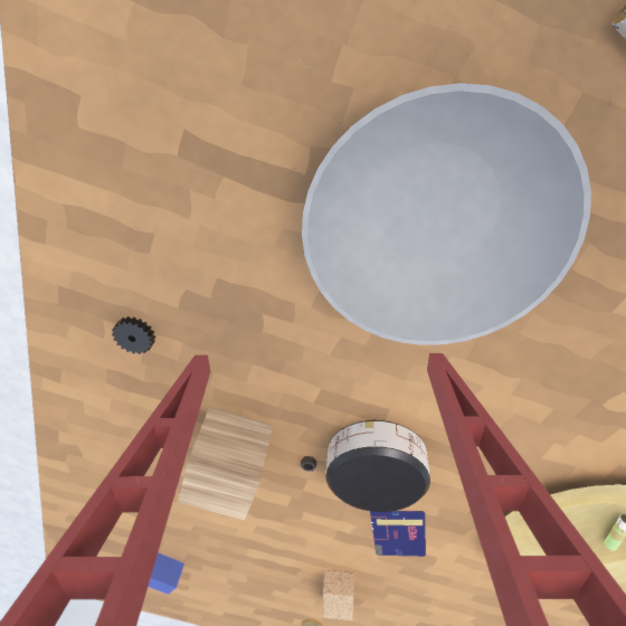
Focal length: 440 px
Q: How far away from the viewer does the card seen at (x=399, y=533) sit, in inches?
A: The depth is 18.0 inches.
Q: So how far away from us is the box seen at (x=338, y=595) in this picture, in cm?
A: Maybe 49.5 centimetres.
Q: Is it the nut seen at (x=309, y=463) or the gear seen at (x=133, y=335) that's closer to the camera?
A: It looks like the gear is nearer.
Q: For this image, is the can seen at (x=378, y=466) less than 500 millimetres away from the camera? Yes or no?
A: Yes.
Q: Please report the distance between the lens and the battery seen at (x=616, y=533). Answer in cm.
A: I'd say 39.8 centimetres.
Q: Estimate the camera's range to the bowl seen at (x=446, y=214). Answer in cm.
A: It's 25.3 centimetres away.
